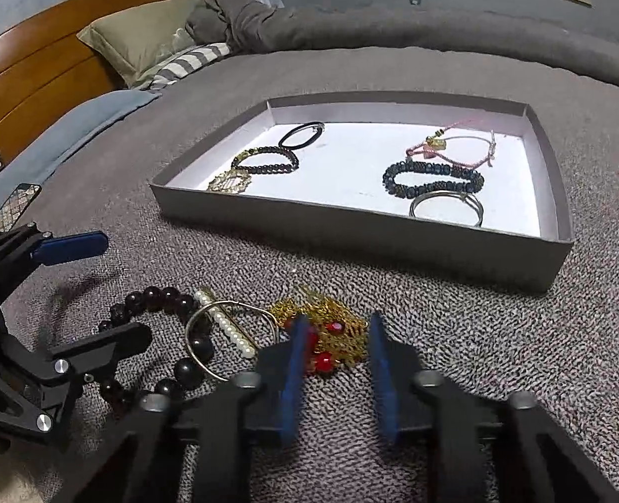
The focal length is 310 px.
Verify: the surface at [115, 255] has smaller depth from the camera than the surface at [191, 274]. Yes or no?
no
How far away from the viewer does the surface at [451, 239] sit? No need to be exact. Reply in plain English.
Somewhere near 13 centimetres.
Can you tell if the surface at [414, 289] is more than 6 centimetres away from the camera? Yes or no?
yes
